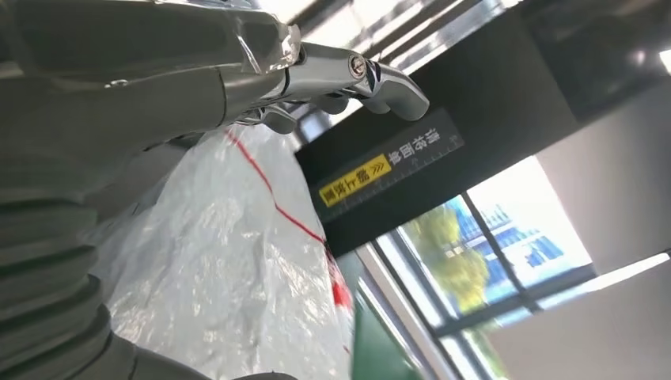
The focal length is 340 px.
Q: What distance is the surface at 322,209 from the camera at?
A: 12.6 in
